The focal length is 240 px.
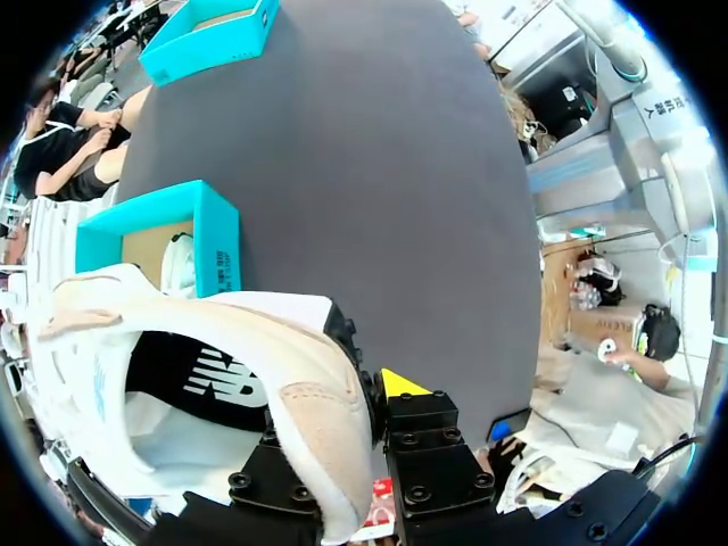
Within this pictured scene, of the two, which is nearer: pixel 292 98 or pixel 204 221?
pixel 204 221

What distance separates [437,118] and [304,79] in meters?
0.297

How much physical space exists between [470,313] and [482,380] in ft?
0.535

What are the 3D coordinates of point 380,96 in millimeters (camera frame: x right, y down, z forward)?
(38, -378, 394)

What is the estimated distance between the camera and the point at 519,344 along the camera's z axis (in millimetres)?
461

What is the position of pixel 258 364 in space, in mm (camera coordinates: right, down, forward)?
(-32, 27, 67)

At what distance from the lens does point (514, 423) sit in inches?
18.07

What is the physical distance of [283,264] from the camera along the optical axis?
0.370m

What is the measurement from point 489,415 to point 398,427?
1.825 feet

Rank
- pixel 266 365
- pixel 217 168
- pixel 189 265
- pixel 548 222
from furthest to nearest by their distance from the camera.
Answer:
pixel 548 222, pixel 217 168, pixel 189 265, pixel 266 365

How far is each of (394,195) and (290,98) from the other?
29.1 cm

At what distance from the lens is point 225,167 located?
34.6 centimetres

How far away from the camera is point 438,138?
1.367 feet

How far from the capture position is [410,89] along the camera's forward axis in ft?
1.330

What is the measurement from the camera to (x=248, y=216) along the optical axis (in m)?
0.357

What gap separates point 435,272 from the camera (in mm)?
416

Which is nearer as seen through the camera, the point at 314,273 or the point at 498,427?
the point at 314,273

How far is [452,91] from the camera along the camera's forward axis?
0.425m

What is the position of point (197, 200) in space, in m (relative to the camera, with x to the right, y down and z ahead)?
(-0.186, -0.088, 0.216)

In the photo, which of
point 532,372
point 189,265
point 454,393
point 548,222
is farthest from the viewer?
point 548,222

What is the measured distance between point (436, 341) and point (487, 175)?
36.6cm

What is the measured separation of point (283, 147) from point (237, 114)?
0.142 meters

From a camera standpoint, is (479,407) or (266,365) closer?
(266,365)
